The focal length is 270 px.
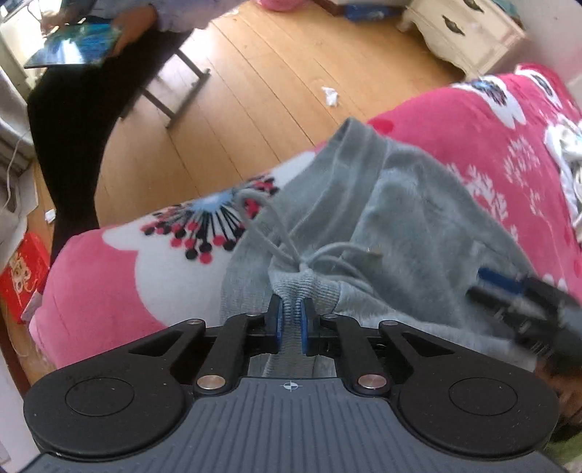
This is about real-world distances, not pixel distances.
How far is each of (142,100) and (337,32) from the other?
0.859 meters

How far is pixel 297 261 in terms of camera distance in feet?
0.638

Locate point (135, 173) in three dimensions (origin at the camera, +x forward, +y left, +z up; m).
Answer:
(0.672, 0.446, 0.188)

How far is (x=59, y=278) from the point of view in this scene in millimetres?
184

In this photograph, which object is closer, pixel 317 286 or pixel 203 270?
pixel 317 286

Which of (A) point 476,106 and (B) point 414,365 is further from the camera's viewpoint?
(A) point 476,106

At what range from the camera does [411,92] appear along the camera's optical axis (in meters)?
0.920

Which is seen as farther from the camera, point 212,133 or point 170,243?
point 212,133

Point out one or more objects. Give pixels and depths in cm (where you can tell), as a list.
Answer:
- white dresser (462, 33)
- tablet (76, 43)
- wooden floor (272, 91): 79.8 cm
- grey drawstring (276, 247): 20.4 cm
- pink flowered blanket (473, 120): 30.9 cm
- red box (22, 273)

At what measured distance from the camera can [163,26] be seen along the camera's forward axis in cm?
34.2

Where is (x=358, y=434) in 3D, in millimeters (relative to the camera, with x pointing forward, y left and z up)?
(44, -14, -40)

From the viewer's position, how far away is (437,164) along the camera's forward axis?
0.814ft

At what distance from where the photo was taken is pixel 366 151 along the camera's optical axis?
24.5 cm

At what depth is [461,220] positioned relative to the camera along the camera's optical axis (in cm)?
25.0

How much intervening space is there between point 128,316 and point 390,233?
228 mm

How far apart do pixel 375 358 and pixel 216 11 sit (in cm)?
60.3

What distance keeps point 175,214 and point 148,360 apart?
0.186m

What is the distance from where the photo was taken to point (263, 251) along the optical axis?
0.681ft
